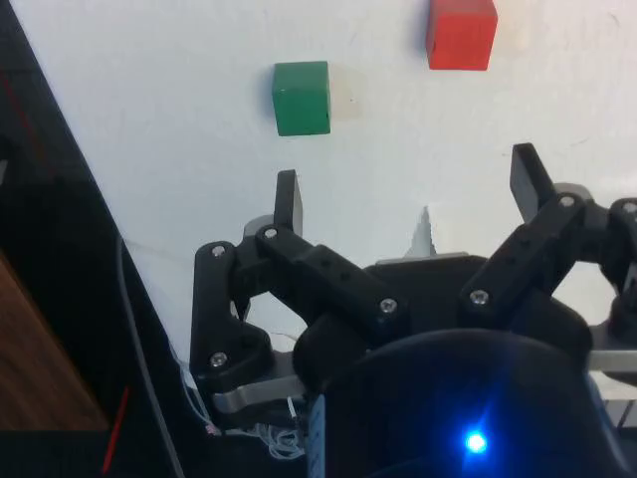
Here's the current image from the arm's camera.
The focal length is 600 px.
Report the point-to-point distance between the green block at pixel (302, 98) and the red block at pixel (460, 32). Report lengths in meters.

0.145

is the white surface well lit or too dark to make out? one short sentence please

the white surface is brightly lit and easy to see.

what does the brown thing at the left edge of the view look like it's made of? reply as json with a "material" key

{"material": "wood"}

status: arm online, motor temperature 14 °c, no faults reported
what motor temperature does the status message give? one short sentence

the motor temperature is 14 °c.

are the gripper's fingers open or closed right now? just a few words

wide open

